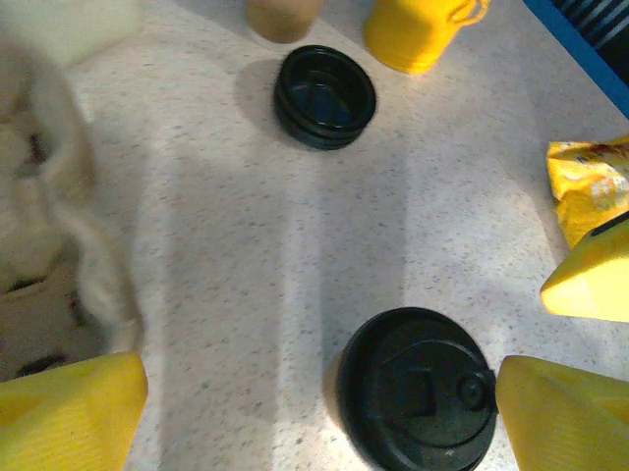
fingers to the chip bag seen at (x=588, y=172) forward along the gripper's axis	28 cm
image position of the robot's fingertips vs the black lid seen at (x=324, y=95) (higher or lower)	lower
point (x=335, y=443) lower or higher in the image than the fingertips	lower
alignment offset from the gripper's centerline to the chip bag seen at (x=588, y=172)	25 cm right / 4 cm down
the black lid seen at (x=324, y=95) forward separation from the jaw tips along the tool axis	29 cm
